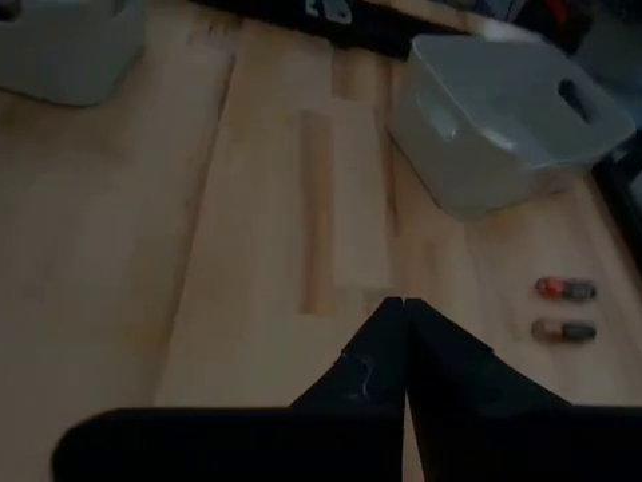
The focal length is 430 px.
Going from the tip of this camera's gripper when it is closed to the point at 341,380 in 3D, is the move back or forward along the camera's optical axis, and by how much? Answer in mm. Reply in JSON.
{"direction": "back", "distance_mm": 43}

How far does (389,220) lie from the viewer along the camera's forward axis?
338mm

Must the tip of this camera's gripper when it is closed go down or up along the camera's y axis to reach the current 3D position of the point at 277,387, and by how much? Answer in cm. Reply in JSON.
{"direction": "down", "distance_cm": 6.2}

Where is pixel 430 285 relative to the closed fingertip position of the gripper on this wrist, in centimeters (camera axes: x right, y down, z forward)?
(5.9, 1.3, 20.1)

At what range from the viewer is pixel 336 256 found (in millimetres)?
304

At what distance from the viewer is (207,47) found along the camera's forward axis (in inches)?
16.18

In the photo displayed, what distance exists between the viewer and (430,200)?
0.363 m

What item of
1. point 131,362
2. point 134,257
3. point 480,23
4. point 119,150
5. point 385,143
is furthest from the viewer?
point 480,23

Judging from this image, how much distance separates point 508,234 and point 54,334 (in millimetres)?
328

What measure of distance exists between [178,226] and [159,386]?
10.3cm

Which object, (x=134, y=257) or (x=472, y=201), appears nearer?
(x=134, y=257)

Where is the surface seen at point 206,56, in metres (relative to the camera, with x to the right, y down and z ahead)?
(-0.102, -0.166, 0.402)

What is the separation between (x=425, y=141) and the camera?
13.97 inches

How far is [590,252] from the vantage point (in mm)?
374

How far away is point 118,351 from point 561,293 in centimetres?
30.9

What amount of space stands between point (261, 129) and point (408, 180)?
0.131 metres

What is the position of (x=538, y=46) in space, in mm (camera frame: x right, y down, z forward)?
(222, -199, 424)

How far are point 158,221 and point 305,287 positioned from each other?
103 mm

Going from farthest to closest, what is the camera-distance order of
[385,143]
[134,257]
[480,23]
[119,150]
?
[480,23], [385,143], [119,150], [134,257]

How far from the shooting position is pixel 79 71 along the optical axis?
0.305 meters

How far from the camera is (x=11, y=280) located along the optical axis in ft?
0.804

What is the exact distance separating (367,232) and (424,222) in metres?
0.053

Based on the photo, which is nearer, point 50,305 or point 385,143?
point 50,305

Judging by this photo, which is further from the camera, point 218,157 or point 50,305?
point 218,157

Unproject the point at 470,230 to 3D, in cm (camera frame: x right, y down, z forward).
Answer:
(12.5, -0.8, 35.2)

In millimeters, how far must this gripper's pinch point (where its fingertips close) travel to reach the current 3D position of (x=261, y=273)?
185

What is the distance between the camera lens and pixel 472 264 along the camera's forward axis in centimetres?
33.0
